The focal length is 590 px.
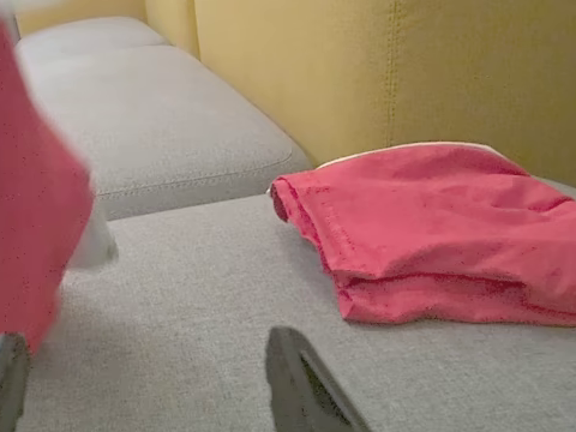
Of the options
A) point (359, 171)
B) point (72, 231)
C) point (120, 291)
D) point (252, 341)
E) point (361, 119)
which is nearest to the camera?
point (72, 231)

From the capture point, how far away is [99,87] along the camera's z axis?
3.485 feet

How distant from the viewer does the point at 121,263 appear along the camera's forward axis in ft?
1.24

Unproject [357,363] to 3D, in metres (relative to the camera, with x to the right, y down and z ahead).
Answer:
(0.031, 0.067, 0.279)

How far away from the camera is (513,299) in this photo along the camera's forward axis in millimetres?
315

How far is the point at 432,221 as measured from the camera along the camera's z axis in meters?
0.34

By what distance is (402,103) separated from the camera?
2.157 feet

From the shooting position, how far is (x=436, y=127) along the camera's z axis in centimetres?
66.4

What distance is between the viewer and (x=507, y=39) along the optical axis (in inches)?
25.40

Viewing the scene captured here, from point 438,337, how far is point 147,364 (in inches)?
5.47

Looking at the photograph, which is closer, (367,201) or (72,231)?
(72,231)

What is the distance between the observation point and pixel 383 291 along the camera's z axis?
0.31 m

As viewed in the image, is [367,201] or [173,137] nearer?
[367,201]

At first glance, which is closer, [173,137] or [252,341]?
[252,341]

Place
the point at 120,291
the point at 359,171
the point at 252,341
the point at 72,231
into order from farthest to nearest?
1. the point at 359,171
2. the point at 120,291
3. the point at 252,341
4. the point at 72,231

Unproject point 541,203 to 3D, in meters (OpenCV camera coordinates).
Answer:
(0.142, -0.005, 0.388)

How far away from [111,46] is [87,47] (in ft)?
0.31

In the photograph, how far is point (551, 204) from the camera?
1.273 ft

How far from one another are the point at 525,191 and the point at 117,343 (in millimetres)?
257

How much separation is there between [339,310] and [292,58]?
0.59 meters

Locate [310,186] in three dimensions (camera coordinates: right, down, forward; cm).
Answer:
(1.1, -1.6, 35.4)

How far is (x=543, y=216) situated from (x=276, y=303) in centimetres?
15.4

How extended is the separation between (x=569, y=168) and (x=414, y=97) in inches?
7.74
